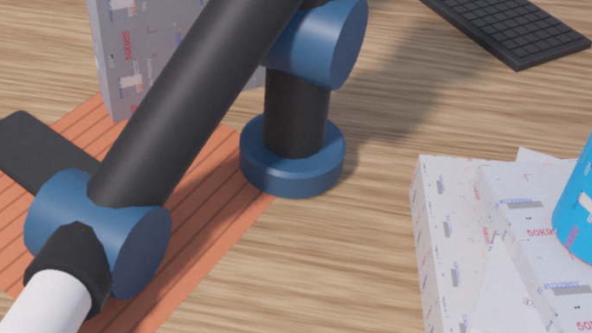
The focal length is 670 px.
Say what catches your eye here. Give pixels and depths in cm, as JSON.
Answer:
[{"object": "keyboard", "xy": [476, 3], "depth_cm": 92.8}, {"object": "phone", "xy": [29, 150], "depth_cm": 66.0}]

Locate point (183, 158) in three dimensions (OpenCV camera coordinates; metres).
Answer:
(-0.088, -0.006, 0.520)

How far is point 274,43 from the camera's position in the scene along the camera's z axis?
0.549 metres

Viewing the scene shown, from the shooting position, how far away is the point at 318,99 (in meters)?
0.599

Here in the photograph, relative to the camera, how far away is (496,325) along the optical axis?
47.4 centimetres

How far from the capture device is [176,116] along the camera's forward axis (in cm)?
50.4

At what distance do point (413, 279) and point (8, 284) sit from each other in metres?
0.347

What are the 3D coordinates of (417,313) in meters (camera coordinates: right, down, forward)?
(0.102, 0.123, 0.566)

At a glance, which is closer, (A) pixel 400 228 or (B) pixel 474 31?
(A) pixel 400 228

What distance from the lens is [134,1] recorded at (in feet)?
2.066

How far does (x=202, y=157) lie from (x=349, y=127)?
0.552 feet

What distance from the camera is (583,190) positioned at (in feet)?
1.540

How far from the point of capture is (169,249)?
59.3cm

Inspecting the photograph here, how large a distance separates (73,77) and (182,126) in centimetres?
32.1

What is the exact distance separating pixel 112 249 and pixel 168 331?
0.088 m

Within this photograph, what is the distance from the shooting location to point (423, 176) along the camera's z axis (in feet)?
2.002
